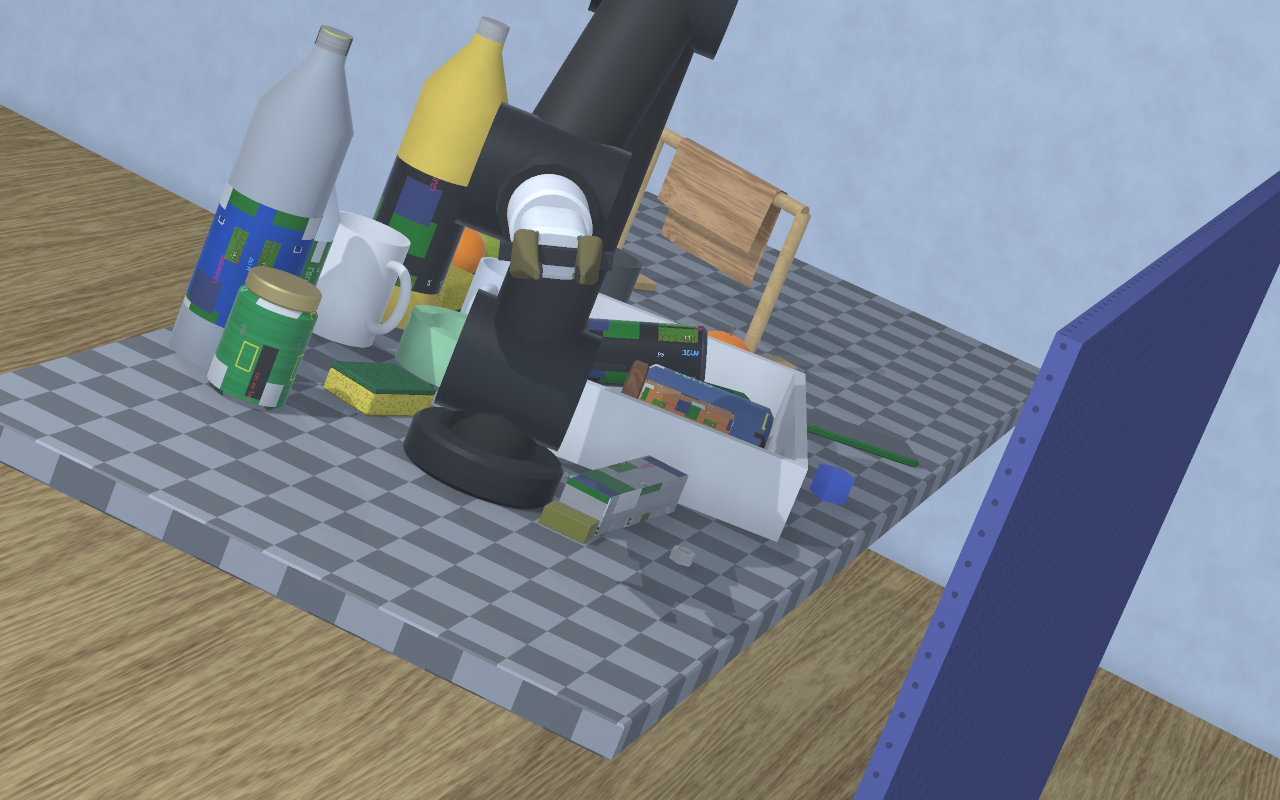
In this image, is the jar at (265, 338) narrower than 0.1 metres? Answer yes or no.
yes
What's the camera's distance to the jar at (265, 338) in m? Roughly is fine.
2.9 metres
